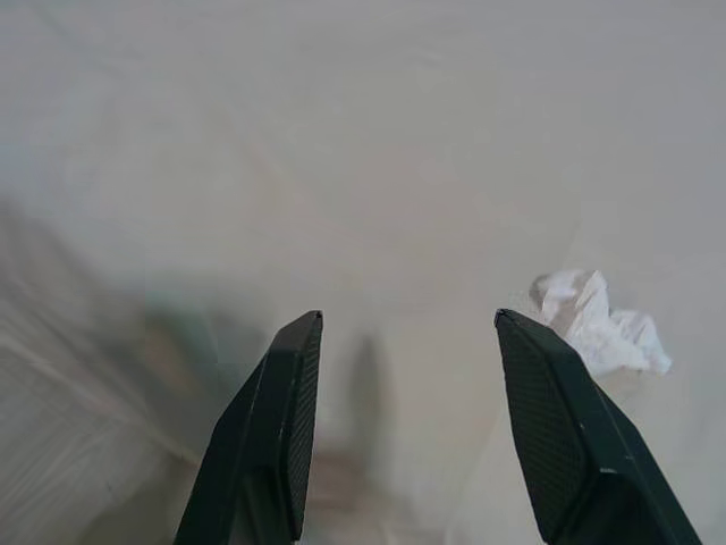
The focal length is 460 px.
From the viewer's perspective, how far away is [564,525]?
71mm

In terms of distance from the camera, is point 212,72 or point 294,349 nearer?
point 294,349

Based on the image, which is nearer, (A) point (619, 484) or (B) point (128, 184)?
(A) point (619, 484)

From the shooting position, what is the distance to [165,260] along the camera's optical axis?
0.203m

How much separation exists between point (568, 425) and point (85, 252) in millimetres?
205

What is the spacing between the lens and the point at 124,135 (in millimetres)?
227

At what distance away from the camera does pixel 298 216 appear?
0.772 ft

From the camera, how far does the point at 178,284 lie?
0.202m

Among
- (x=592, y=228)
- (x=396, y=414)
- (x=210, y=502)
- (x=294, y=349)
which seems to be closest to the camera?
(x=210, y=502)

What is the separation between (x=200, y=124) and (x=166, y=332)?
11.5 centimetres

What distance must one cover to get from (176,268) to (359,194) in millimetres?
105

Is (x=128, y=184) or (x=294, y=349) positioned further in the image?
(x=128, y=184)

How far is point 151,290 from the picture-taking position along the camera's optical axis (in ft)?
0.655

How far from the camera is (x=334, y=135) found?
0.274m

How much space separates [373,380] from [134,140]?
0.551ft

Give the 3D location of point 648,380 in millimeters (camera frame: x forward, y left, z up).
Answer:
(245, -152, -61)

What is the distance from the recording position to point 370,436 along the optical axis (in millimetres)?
198

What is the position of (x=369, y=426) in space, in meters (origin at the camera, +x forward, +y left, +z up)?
(0.199, -0.001, -0.069)

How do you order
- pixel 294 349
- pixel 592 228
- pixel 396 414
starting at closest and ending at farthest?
pixel 294 349, pixel 396 414, pixel 592 228

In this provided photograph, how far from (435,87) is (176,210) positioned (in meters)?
0.210

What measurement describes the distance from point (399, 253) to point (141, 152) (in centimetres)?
14.0

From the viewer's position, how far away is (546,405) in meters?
0.078

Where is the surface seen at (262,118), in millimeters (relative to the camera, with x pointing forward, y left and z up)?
(262, 60, 86)
